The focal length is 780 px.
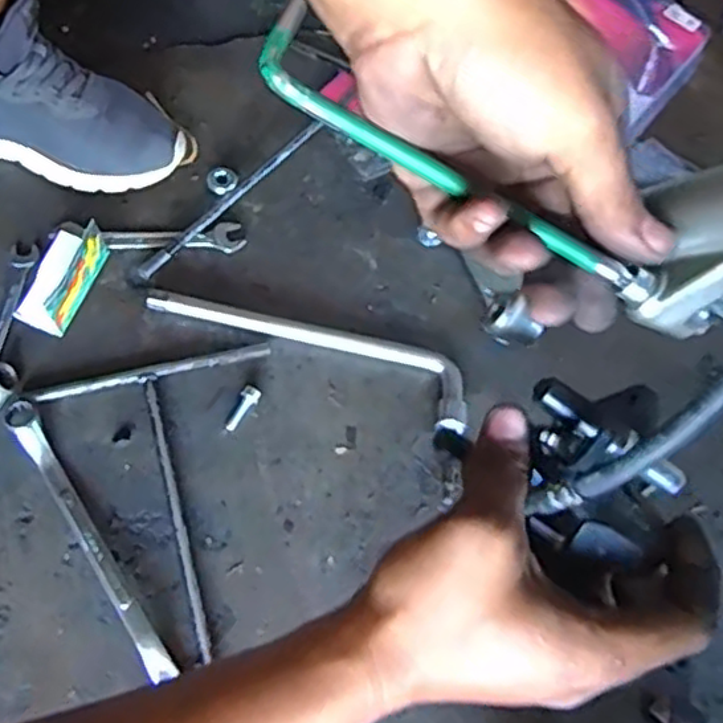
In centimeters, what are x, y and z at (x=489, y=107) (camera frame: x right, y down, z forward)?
(4.0, -8.4, 26.6)

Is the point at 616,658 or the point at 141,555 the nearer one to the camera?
the point at 616,658

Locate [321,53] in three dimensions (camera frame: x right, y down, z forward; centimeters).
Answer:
(-4.2, -30.0, 75.4)

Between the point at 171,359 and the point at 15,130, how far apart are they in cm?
24.1

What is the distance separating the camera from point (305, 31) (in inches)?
30.51

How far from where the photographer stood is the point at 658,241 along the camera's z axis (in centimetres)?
29.3

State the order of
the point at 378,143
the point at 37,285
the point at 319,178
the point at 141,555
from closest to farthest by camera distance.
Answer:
the point at 378,143 < the point at 141,555 < the point at 37,285 < the point at 319,178

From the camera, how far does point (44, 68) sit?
1.937 feet

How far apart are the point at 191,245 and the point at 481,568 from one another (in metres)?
0.432

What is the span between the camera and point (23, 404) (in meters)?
0.551

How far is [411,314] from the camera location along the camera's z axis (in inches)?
26.35

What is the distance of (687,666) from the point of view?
0.589 m

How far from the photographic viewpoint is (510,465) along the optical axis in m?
0.329

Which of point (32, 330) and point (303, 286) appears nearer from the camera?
point (32, 330)

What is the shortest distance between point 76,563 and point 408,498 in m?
0.244

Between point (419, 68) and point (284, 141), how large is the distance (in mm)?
468

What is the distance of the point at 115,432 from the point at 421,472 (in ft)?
0.759

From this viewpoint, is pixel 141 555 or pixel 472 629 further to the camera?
pixel 141 555

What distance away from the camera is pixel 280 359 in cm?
62.9

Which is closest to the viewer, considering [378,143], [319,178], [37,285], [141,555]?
[378,143]

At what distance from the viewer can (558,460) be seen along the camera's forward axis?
1.091ft

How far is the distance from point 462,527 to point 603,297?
0.102m

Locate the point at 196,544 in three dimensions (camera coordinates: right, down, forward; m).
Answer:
(-0.118, 0.130, 0.548)
